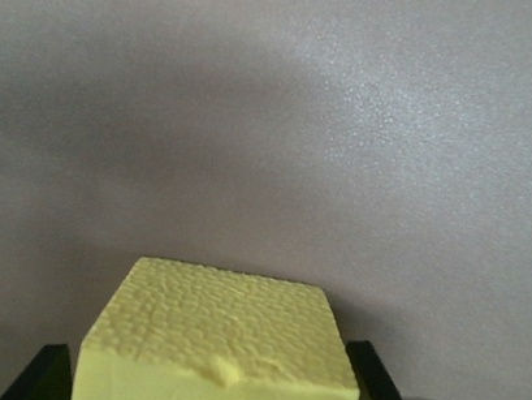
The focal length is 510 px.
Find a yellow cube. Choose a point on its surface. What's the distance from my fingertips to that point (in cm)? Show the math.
Where the fingertips would meet: at (209, 352), depth ≈ 16.4 cm
Yellow cube: at (215, 374), depth ≈ 10.2 cm
Forward = object depth - fingertip depth = 10.2 - 16.4 = -6.2 cm
Right of the fingertips ≈ 0.5 cm
Down from the fingertips ≈ -1.8 cm
Total distance = √(forward² + right² + down²) = √((-6.2)² + 0.5² + (-1.8)²) = 6.5 cm
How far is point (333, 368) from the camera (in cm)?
11.0
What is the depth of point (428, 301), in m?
0.16
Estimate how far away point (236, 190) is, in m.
0.15
